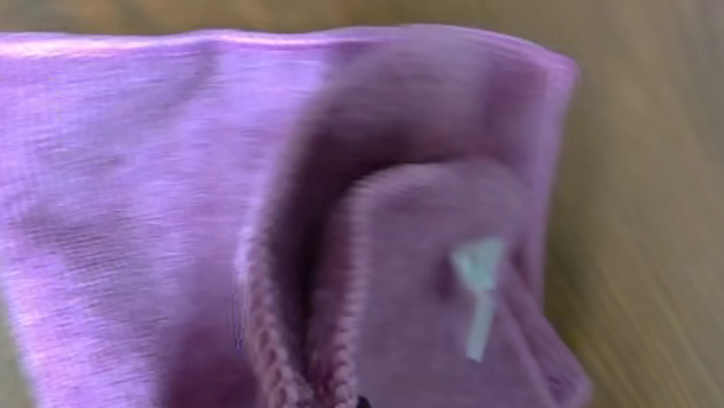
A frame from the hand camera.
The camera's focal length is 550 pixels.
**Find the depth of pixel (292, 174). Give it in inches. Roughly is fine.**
6 in

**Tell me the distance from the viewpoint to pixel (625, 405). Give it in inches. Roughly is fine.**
9 in

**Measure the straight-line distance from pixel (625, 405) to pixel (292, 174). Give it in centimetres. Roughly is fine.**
17 cm

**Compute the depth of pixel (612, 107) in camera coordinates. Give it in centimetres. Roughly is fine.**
22 cm

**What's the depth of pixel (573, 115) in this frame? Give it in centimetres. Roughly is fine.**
21 cm

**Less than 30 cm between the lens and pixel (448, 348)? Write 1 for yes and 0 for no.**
1

